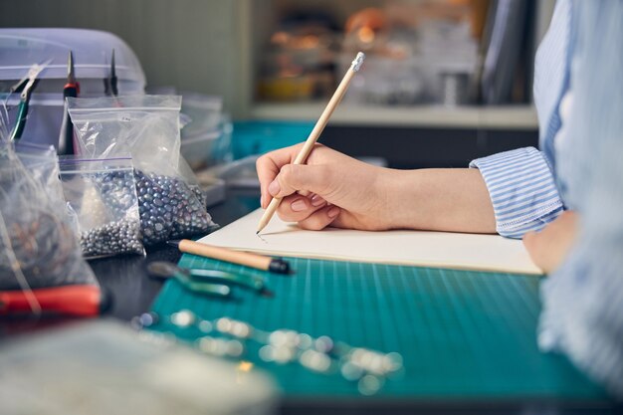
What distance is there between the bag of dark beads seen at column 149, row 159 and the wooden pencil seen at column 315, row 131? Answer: It's about 15.0 centimetres.
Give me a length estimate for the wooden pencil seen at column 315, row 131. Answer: About 18.6 centimetres.
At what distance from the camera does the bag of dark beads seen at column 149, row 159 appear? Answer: Approximately 100.3 centimetres.
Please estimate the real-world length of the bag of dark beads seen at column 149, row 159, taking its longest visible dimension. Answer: 14.6 centimetres.
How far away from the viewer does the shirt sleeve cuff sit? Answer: Depth: 98.7 centimetres.
